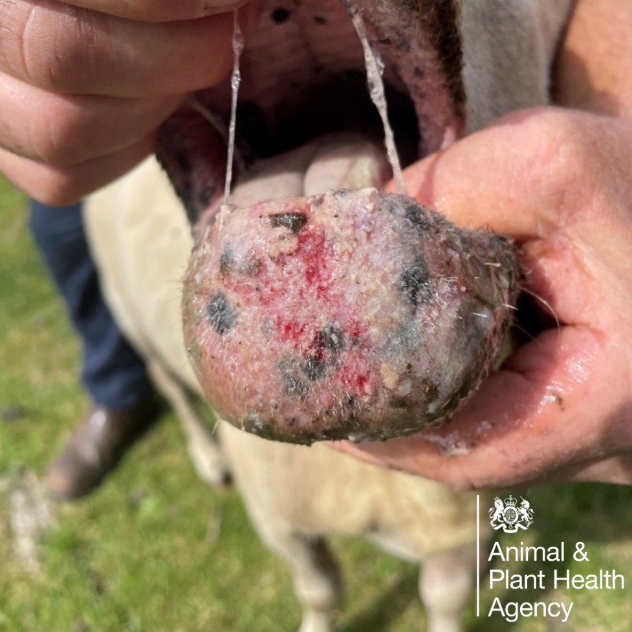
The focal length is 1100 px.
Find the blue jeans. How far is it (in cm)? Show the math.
Location: (88, 308)
Endpoints: (45, 205), (129, 407)
Apparent size = √((129 - 45)² + (407 - 205)²) = 219 px
Physical size ≈ 37.3 cm
Depth = focal length × physical size / apparent size = 1100 × 37.3 / 219 = 187.4 cm
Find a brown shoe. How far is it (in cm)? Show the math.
Location: (98, 447)
Endpoints: (49, 493), (152, 396)
Apparent size = √((152 - 49)² + (493 - 396)²) = 141 px
Physical size ≈ 25.9 cm
Depth = focal length × physical size / apparent size = 1100 × 25.9 / 141 = 202.1 cm
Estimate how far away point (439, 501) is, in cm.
116.1
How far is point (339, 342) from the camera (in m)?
0.76
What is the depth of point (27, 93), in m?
0.86
